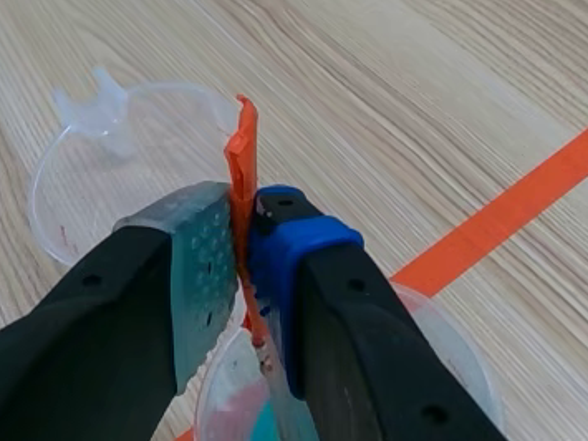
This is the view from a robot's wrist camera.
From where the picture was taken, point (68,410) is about 0.078 metres away.
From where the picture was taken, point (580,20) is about 0.373 metres away.
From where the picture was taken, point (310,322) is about 0.099 metres away.
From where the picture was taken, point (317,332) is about 0.096 metres away.
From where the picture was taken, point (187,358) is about 0.116 metres away.
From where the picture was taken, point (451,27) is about 0.390 metres away.
